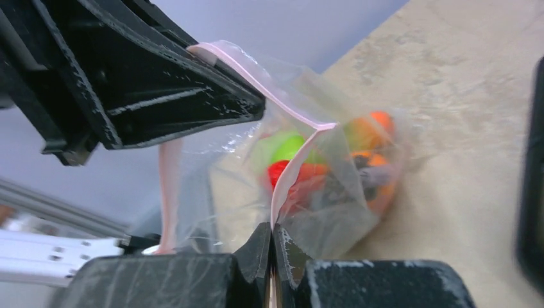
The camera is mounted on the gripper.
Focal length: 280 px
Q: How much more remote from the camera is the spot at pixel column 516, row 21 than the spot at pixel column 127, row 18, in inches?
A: 10.0 inches
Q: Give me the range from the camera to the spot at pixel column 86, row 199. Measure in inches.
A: 25.7 inches
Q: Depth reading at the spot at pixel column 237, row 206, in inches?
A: 20.3 inches
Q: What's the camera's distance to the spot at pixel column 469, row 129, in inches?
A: 13.1 inches
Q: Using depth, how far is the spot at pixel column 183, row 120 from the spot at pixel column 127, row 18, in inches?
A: 2.2 inches
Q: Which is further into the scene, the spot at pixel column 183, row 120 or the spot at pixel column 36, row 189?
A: The spot at pixel column 36, row 189
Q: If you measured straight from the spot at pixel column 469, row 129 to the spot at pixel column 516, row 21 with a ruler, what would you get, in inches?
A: 7.0 inches
